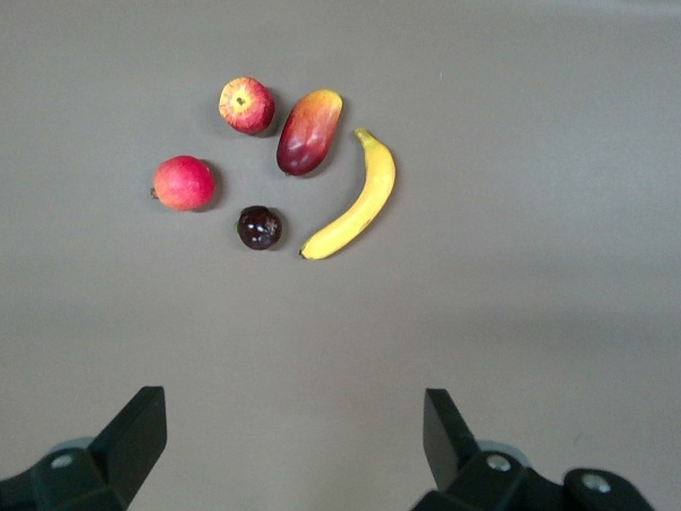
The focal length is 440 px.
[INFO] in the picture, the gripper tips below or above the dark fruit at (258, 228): below
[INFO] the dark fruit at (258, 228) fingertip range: 430 millimetres
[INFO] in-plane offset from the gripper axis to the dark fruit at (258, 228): 73 millimetres to the left, then 48 millimetres up
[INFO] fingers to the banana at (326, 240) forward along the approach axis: 422 millimetres
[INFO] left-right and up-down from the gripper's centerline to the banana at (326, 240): 16 millimetres to the right, then 31 millimetres up
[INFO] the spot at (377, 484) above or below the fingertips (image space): below
